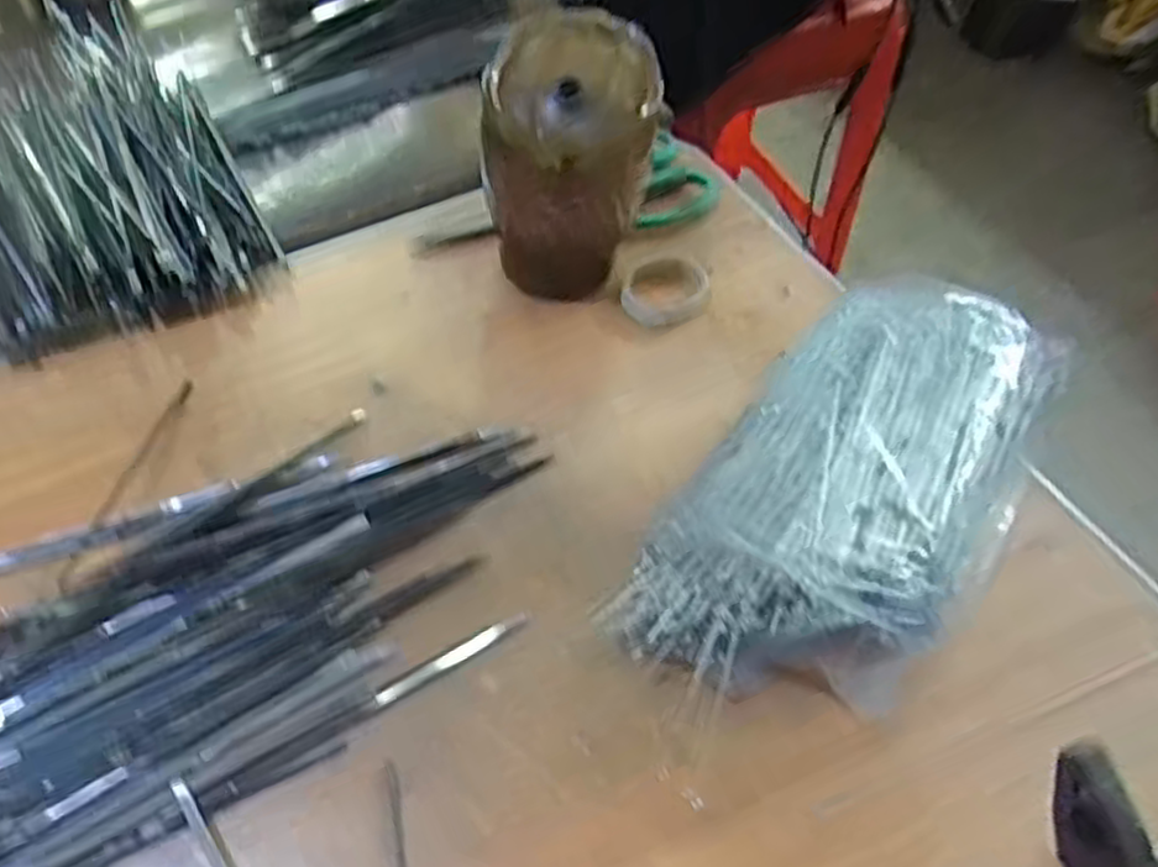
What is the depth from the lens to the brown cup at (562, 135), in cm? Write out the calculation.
Opposite edges: (573, 7), (573, 300)
Physical size parallel to the image plane ≈ 15.3 cm
Size in the image = 300 - 7 = 293 px
Focal length ≈ 870 px
Depth = focal length · physical size / size in the image = 870 · 15.3 / 293 = 45.4 cm
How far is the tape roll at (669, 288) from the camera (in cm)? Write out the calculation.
Opposite edges: (619, 292), (710, 292)
Physical size parallel to the image plane ≈ 5.1 cm
Size in the image = 710 - 619 = 91 px
Depth = focal length · physical size / size in the image = 870 · 5.1 / 91 = 48.8 cm
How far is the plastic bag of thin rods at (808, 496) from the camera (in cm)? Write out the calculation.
Opposite edges: (1008, 305), (714, 684)
Physical size parallel to the image plane ≈ 21.0 cm
Size in the image = √((1008 - 714)² + (684 - 305)²) = 480 px
Depth = focal length · physical size / size in the image = 870 · 21.0 / 480 = 38.1 cm
